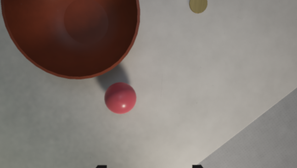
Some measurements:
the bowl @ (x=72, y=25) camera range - 24.4 cm
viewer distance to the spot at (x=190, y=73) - 26.1 cm
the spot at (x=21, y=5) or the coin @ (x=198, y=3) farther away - The coin @ (x=198, y=3)
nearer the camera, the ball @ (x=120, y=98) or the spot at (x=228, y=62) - The ball @ (x=120, y=98)
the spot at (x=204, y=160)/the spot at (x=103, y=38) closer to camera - The spot at (x=103, y=38)
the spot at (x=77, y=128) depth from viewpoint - 26.6 cm
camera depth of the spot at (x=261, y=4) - 25.2 cm
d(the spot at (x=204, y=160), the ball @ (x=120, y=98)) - 94.3 cm
